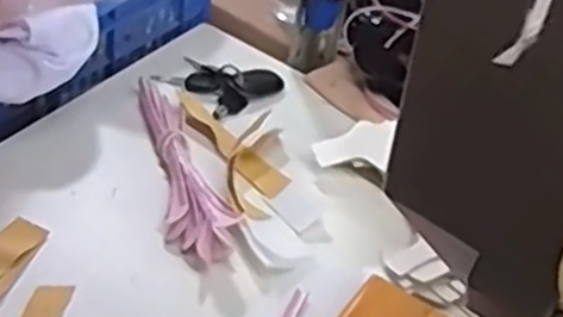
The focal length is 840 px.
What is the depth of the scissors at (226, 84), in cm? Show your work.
Edges: (152, 77), (276, 94)
Actual size parallel to the image plane ≈ 11.6 cm
Size in the image = √((276 − 152)² + (94 − 77)²) = 125 px
Depth = focal length × actual size / size in the image = 840 × 11.6 / 125 = 78.0 cm
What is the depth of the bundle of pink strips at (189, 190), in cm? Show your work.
Edges: (155, 82), (189, 260)
Actual size parallel to the image plane ≈ 14.6 cm
Size in the image = √((189 − 155)² + (260 − 82)²) = 181 px
Depth = focal length × actual size / size in the image = 840 × 14.6 / 181 = 67.8 cm
